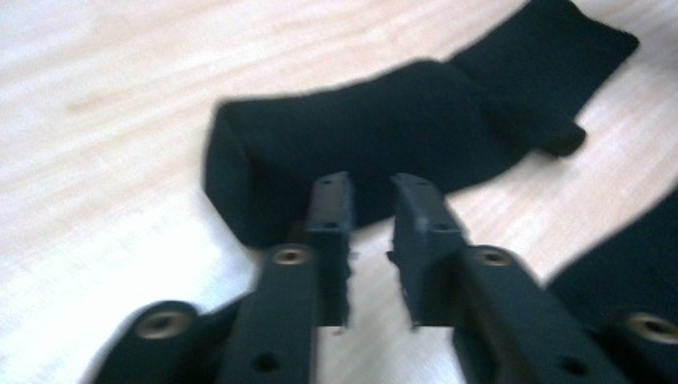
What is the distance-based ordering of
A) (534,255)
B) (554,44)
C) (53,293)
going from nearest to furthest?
(53,293) < (534,255) < (554,44)

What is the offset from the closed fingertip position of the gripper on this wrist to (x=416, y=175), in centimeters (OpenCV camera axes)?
(2.5, -1.5, 4.4)

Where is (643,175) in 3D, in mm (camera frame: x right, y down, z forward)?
(152, -9, 172)

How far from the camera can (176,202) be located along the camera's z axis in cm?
14.6

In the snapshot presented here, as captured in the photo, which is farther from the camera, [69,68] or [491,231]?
[69,68]

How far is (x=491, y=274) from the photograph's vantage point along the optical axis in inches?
2.59

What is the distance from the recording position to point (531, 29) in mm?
221

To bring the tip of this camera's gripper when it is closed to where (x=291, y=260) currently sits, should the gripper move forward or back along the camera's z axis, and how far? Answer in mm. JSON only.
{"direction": "back", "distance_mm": 41}

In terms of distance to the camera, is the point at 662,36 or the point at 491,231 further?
the point at 662,36

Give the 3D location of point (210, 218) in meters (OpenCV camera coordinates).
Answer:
(-0.052, 0.011, 0.141)

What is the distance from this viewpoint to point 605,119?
0.192m

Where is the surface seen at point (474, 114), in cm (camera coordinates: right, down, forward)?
(6.8, -3.9, 17.5)

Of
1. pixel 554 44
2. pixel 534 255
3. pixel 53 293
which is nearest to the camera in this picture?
pixel 53 293

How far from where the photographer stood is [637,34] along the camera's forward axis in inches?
9.38

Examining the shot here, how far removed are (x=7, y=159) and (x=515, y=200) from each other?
22.7 cm

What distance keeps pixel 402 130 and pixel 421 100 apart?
0.022 meters

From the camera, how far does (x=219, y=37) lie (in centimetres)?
20.3

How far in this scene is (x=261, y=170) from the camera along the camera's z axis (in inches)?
5.49

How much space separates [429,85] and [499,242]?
0.283 ft

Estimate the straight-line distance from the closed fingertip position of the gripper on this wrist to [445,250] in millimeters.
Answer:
40

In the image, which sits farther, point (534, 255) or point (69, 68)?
point (69, 68)

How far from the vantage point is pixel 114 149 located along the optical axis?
0.516ft

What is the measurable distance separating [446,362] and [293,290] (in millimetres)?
85

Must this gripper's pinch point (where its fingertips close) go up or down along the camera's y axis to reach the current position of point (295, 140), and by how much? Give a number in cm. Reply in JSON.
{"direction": "up", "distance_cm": 3.1}

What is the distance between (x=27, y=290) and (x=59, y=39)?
0.481 ft

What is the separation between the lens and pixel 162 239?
137 millimetres

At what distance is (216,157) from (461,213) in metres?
0.108
